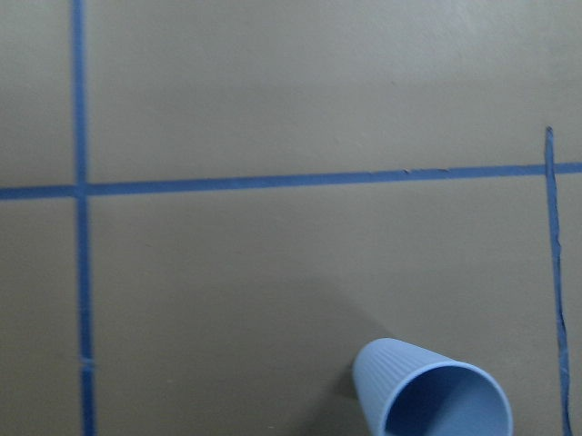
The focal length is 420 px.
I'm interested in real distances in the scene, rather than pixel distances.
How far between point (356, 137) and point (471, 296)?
0.171 metres

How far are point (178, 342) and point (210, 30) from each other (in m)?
0.258

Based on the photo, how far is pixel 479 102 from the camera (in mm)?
378

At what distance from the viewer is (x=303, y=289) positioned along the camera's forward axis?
13.84 inches

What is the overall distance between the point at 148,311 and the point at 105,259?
0.053m

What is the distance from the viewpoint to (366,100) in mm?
366

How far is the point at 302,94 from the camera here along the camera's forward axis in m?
0.359

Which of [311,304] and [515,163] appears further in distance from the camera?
[515,163]

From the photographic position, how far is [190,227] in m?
0.343

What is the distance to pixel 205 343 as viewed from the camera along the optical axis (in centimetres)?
34.0

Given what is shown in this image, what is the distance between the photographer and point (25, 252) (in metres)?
0.327

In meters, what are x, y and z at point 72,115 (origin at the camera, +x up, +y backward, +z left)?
(0.083, -0.336, 0.174)

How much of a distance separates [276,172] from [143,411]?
0.715ft

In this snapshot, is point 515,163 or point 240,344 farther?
point 515,163

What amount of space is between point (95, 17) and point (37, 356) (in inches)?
10.73

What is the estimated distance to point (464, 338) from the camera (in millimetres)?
366

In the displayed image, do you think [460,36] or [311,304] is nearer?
[311,304]

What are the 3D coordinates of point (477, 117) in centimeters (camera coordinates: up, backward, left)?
(9.2, -37.7, -16.6)

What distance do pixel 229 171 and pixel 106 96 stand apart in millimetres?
114

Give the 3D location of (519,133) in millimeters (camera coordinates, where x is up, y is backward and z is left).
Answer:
(79, -382, -206)

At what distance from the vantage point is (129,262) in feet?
1.102
